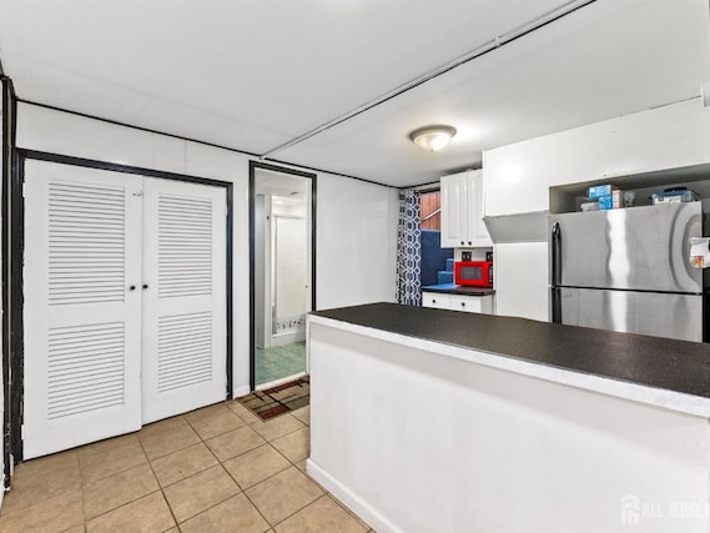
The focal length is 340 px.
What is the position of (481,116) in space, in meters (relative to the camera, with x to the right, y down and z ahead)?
(0.94, -1.12, 2.52)

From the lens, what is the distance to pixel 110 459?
89.1 inches

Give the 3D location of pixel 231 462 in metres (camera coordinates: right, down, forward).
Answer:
(-0.82, 1.30, 2.24)

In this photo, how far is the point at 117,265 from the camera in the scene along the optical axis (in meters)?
2.58

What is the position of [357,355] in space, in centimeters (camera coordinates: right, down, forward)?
(1, 47, 180)

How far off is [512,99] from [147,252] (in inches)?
116

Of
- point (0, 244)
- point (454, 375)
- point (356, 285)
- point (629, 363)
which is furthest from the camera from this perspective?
point (356, 285)

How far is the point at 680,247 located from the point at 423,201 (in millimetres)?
3852

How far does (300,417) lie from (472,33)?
2915 mm

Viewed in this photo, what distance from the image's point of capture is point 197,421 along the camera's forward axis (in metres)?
2.81

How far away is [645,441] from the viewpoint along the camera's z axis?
94 centimetres

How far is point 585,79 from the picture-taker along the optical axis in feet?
6.49

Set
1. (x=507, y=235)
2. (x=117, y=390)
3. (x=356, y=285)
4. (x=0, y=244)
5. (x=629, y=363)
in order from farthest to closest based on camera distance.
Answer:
(x=356, y=285), (x=507, y=235), (x=117, y=390), (x=0, y=244), (x=629, y=363)

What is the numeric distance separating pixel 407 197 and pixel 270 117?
2.73 metres

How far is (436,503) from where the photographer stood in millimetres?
1430

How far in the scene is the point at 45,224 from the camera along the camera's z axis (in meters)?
2.29

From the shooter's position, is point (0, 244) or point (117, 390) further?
point (117, 390)

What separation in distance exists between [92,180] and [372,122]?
2135mm

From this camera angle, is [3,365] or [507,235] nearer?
[3,365]

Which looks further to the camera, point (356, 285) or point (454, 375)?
point (356, 285)

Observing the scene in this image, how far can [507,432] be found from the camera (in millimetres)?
1221

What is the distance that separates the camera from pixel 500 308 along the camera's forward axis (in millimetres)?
3340

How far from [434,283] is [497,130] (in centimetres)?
288
